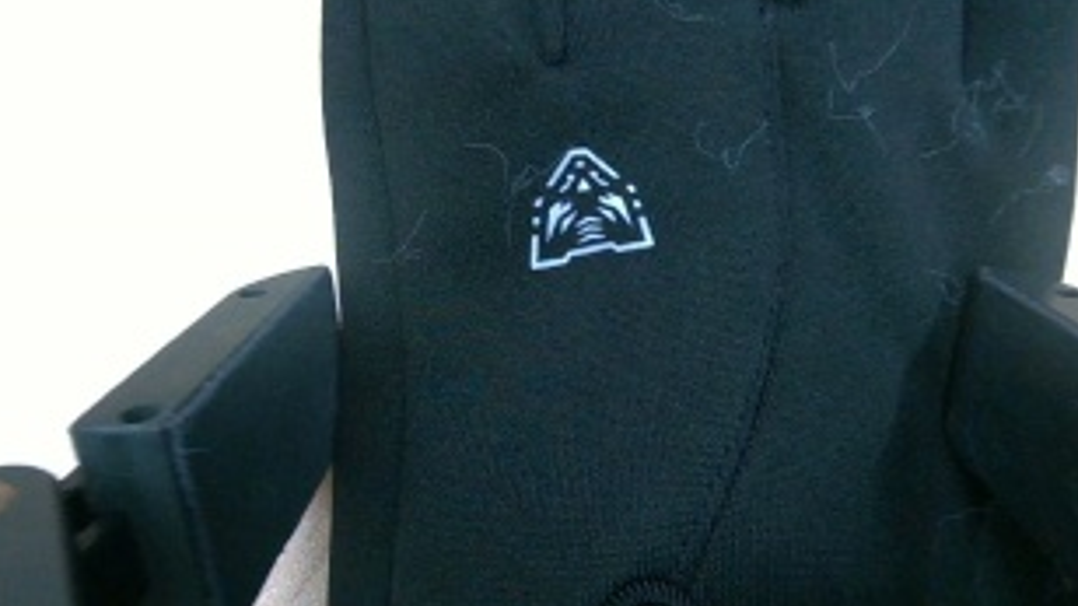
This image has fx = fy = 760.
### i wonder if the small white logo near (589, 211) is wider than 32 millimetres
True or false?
false

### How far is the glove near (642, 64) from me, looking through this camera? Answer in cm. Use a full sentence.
The distance between the lens and the glove near (642, 64) is 10.6 centimetres.

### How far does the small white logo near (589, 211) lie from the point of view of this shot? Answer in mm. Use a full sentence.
In this image, the depth of the small white logo near (589, 211) is roughly 101 millimetres.

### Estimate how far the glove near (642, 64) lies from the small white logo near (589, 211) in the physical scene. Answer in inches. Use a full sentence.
Measured point to point, the small white logo near (589, 211) and the glove near (642, 64) are 0.9 inches apart.

